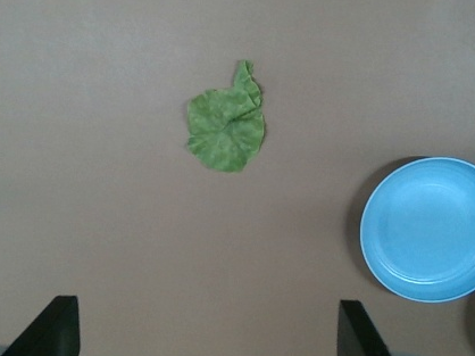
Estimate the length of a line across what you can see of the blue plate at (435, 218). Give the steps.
Physical span ≈ 19.5 cm
Edges: (435, 158), (435, 301)
Apparent span = 301 - 158 = 143 px
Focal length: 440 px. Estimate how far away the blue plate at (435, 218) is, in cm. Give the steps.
Distance from the camera = focal length * physical span / apparent span = 440 * 19.5 / 143 = 60.0 cm
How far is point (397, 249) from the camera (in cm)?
59.8
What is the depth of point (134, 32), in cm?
58.1
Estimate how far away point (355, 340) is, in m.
0.126
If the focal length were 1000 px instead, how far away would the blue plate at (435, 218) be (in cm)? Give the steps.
Distance from the camera = focal length * physical span / apparent span = 1000 * 19.5 / 143 = 136.4 cm
